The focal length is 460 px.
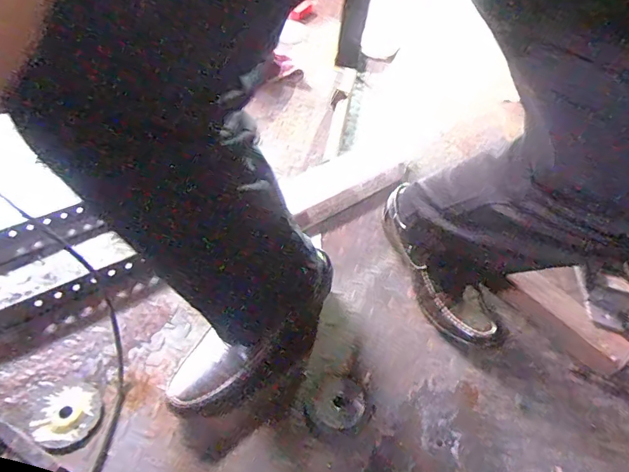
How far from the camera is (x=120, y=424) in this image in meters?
0.594

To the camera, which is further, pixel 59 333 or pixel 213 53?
pixel 59 333

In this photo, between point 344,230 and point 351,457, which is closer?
point 351,457

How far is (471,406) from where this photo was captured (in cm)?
63.7

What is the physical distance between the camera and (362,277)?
777 mm

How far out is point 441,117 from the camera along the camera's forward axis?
1282 millimetres

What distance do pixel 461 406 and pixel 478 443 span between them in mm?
51

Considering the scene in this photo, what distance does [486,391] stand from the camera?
0.656m

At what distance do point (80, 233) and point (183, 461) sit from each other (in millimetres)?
434

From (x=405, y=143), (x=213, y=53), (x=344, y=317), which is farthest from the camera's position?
(x=405, y=143)

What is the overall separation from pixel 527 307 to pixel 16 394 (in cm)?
75.6

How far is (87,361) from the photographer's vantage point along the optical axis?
649 millimetres

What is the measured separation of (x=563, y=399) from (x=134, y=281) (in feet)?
2.184

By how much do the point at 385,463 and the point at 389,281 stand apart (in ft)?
0.966

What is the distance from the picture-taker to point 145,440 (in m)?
0.584

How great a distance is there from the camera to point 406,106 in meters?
1.275

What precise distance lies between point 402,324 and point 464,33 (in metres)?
0.931

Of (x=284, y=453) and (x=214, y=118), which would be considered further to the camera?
(x=284, y=453)

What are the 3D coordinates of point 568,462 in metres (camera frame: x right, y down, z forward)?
(0.330, 0.294, 0.598)

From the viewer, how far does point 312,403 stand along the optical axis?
0.625 m

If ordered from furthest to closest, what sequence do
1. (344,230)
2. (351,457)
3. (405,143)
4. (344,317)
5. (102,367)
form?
1. (405,143)
2. (344,230)
3. (344,317)
4. (102,367)
5. (351,457)

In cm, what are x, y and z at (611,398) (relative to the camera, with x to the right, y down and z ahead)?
(43.1, 23.5, 66.4)

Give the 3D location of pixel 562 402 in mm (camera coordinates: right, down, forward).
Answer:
(353, 237, 654)
